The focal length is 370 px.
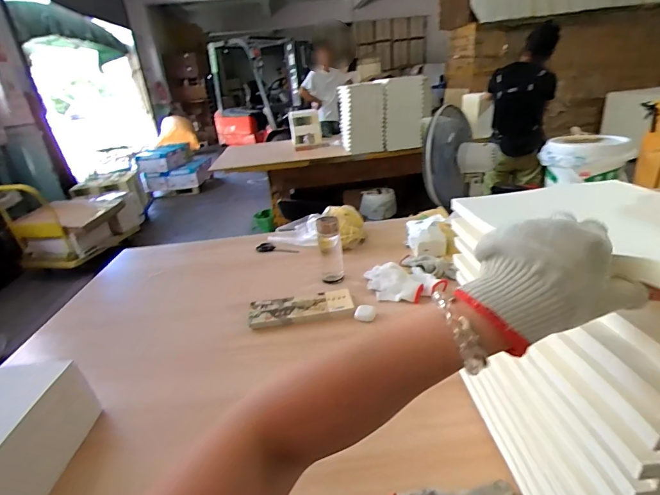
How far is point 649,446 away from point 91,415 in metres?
0.814

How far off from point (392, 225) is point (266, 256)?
1.559 feet

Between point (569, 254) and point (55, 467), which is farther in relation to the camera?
point (55, 467)

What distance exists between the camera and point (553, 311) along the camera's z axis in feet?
0.872

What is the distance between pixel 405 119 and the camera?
8.499 ft

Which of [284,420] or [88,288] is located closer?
[284,420]

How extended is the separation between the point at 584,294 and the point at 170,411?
2.874ft

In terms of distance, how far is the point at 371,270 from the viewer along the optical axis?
3.555 ft

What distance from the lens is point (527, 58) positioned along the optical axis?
2.170 metres

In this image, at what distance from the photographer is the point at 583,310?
0.267 m

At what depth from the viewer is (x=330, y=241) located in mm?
1026

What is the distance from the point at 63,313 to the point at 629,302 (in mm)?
1291

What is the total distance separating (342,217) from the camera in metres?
1.274

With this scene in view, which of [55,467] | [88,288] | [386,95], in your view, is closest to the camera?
[55,467]

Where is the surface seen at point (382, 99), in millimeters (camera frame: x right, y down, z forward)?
(352, -984, 2495)

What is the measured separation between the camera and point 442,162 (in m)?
1.530

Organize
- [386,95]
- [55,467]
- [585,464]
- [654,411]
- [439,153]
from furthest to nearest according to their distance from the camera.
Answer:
[386,95] → [439,153] → [55,467] → [585,464] → [654,411]

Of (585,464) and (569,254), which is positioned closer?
(569,254)

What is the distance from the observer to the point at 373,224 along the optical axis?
1429 mm

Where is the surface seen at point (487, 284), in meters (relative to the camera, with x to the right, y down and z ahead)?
(0.117, 0.027, 0.279)

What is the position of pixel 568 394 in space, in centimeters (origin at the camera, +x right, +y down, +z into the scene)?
(23.1, 14.3, 36.3)

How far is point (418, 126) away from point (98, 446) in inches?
99.43

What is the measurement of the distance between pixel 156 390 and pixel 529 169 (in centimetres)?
245.8
